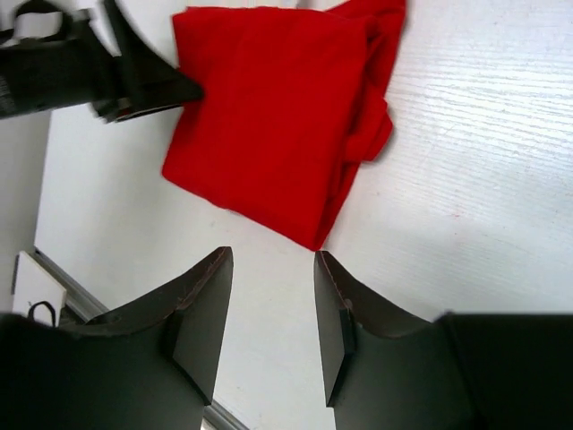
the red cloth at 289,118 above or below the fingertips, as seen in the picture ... above
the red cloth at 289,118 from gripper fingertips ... 20.8 cm
